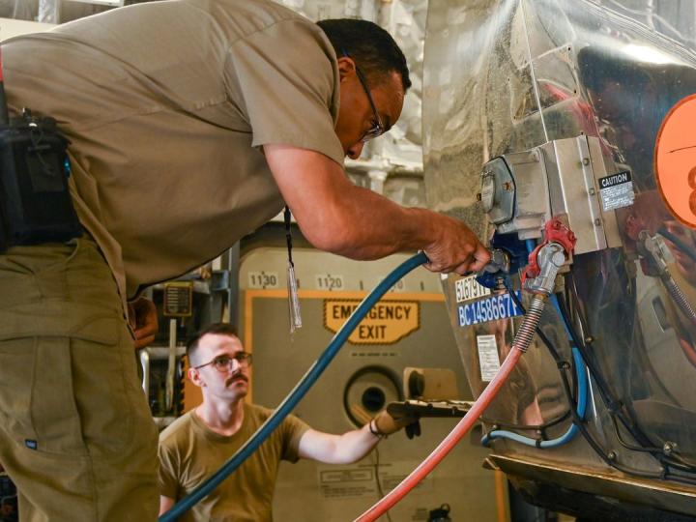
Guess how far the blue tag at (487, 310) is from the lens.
Estimated at 254.6 cm.
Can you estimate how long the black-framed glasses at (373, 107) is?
Roughly 14.7 cm at its longest.
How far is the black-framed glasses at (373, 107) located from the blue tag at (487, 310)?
My estimate is 49.1 cm.
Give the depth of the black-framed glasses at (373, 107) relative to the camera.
The depth is 223.2 cm.
